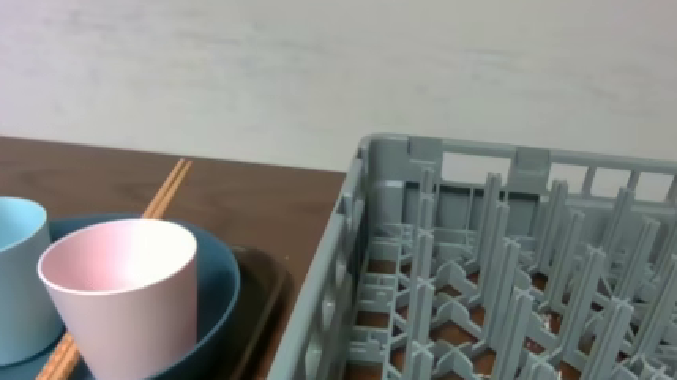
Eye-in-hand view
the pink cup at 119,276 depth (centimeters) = 30
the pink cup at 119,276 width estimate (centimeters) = 7
